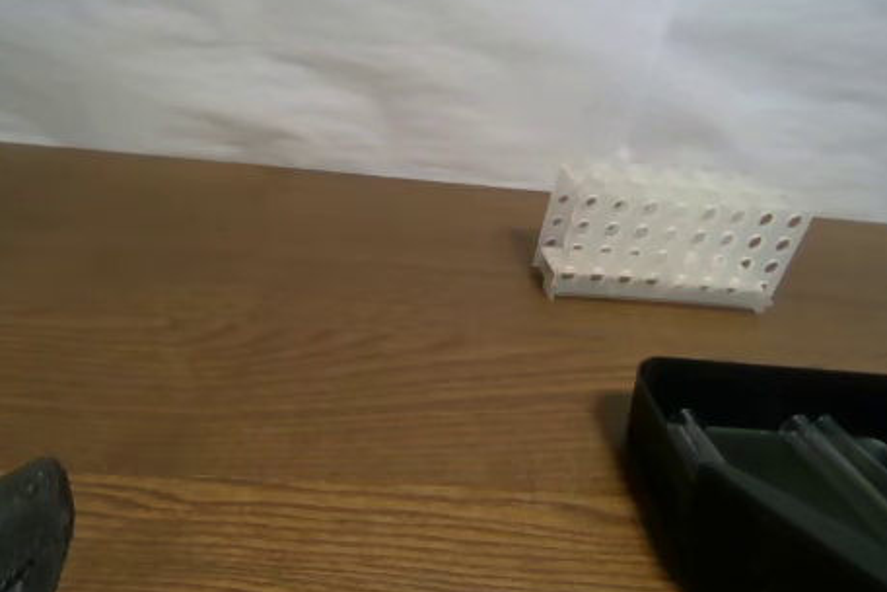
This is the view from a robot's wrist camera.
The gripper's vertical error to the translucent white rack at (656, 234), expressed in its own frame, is 10.7 centimeters down.
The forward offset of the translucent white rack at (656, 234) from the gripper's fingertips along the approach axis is 35.5 centimeters.
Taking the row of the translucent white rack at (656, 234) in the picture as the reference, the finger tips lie below it.
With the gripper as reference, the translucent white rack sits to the right.
